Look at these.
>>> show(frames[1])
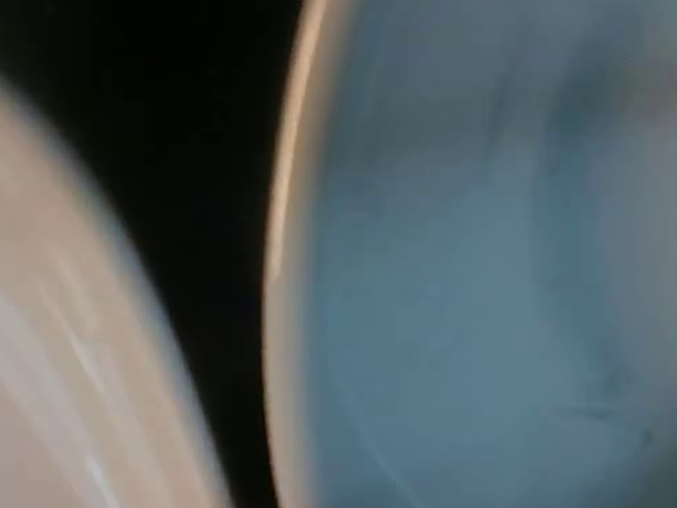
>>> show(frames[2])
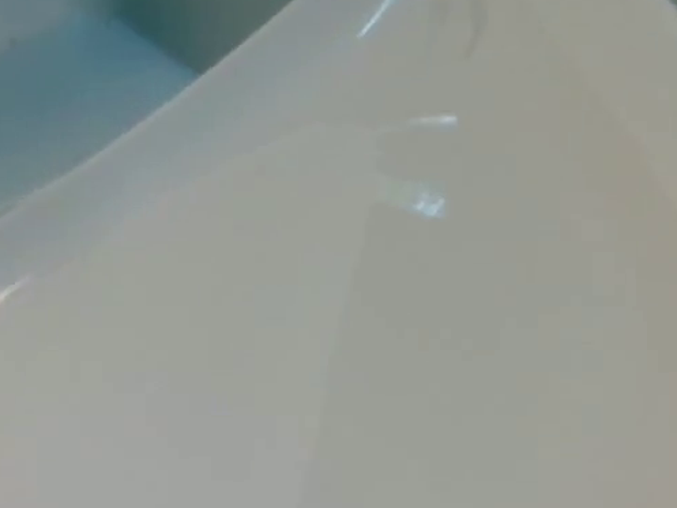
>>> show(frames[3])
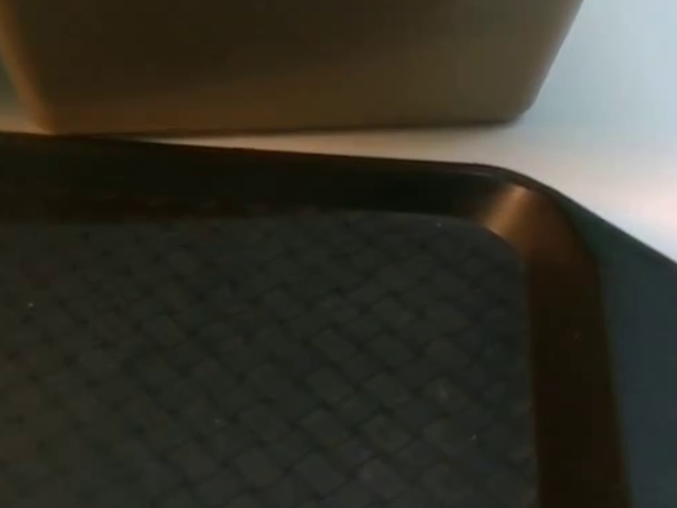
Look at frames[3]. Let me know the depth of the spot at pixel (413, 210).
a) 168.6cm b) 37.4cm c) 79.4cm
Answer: b)
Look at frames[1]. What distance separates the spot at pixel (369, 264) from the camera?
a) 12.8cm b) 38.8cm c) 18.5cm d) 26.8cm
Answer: a)
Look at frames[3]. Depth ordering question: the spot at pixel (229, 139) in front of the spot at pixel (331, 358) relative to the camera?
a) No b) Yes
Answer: a)
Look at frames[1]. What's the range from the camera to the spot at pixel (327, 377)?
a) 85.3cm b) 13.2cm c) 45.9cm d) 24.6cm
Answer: b)
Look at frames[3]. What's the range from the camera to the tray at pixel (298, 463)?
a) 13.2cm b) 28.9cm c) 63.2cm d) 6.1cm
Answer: b)
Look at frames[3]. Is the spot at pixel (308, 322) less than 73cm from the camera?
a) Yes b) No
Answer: a)
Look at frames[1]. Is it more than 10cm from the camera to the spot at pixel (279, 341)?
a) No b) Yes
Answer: b)
